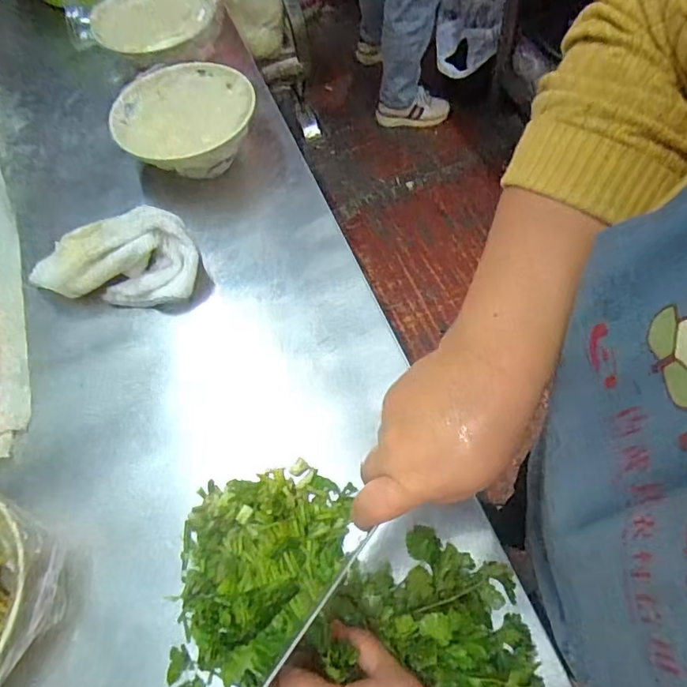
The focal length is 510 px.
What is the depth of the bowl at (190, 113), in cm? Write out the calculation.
Edges: (108, 117), (252, 117)
Real span ≈ 17.9 cm
Span in pixels = 252 − 108 = 144 px
Depth = focal length × real span ÷ span in pixels = 510 × 17.9 ÷ 144 = 63.4 cm
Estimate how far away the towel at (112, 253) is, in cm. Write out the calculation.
Edges: (31, 271), (198, 271)
Real span ≈ 18.1 cm
Span in pixels = 198 − 31 = 167 px
Depth = focal length × real span ÷ span in pixels = 510 × 18.1 ÷ 167 = 55.3 cm
